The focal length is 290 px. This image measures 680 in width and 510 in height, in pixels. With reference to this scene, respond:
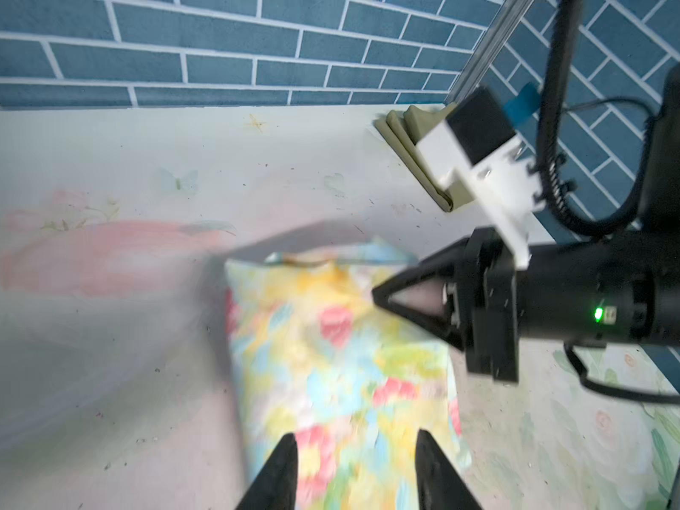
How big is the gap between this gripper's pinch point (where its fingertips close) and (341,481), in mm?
138

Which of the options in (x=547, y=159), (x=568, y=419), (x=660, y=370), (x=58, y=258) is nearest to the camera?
(x=547, y=159)

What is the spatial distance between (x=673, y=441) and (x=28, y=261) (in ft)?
2.695

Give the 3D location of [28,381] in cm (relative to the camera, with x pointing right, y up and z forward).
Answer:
(-22.1, -8.4, 21.0)

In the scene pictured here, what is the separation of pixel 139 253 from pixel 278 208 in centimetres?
14.7

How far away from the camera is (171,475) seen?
20.6 centimetres

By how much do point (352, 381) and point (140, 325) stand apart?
185 millimetres

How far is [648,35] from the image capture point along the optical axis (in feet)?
1.431

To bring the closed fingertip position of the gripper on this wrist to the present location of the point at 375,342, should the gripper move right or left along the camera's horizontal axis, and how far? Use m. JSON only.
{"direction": "right", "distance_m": 0.023}

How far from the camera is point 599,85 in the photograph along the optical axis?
49.2 cm

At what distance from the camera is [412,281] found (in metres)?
0.183

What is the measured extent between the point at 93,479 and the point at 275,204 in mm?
275

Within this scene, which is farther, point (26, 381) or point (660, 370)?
point (660, 370)

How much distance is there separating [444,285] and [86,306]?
0.928 ft

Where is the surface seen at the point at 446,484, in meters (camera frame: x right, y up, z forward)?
(0.026, -0.051, 0.064)

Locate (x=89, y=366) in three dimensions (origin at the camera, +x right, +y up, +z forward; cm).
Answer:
(-19.1, -8.0, 22.5)

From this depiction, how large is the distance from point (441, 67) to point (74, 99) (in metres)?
0.628

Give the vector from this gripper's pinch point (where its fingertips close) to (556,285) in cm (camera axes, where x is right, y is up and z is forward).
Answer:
(10.8, 4.2, 5.0)

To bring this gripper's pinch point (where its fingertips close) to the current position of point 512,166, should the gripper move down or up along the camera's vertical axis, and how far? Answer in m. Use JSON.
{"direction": "up", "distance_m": 0.101}

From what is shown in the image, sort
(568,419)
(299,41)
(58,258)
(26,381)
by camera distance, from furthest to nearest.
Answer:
(299,41) > (568,419) > (58,258) > (26,381)

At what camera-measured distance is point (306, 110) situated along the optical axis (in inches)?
18.77

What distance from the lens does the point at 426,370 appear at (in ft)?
0.695

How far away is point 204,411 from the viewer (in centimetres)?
23.2

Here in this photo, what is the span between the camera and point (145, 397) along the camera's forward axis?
8.89 inches

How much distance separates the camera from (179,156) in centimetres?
34.9

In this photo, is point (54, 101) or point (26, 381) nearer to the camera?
point (26, 381)

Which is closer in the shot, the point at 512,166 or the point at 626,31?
the point at 512,166
